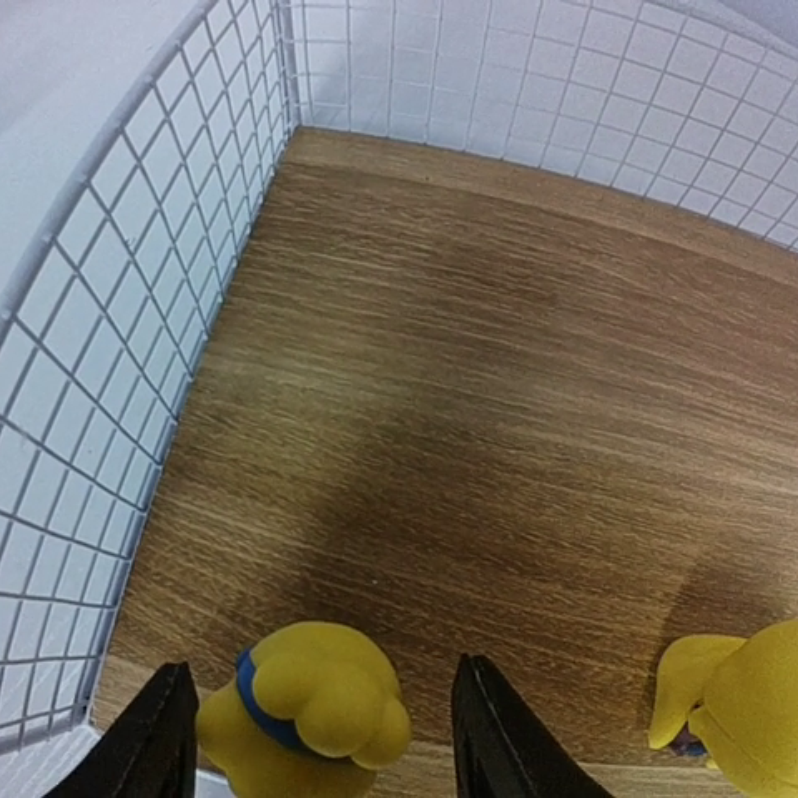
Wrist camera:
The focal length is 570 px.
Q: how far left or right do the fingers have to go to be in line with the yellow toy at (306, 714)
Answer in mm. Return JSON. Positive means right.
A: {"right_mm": -2}
